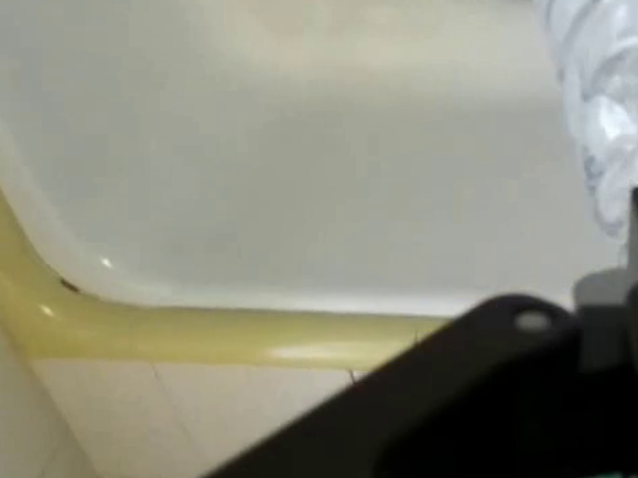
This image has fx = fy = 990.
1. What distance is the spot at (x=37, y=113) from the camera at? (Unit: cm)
48.6 centimeters
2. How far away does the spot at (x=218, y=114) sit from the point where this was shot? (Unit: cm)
59.1 centimeters
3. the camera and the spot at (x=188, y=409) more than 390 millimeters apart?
yes
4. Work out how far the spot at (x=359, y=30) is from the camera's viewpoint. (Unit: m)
0.572 meters
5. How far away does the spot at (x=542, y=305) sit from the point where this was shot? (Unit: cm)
12.1 centimeters
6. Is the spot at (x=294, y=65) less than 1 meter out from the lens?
yes
